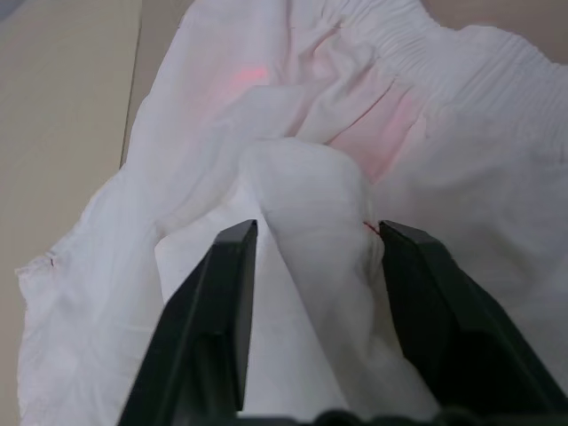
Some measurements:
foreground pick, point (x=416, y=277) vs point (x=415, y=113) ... point (x=416, y=277)
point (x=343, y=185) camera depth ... 4.5 in
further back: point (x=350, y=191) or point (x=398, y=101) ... point (x=398, y=101)
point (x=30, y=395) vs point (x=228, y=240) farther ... point (x=30, y=395)
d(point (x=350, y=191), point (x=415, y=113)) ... 1.7 in
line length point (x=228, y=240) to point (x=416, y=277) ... 1.7 in
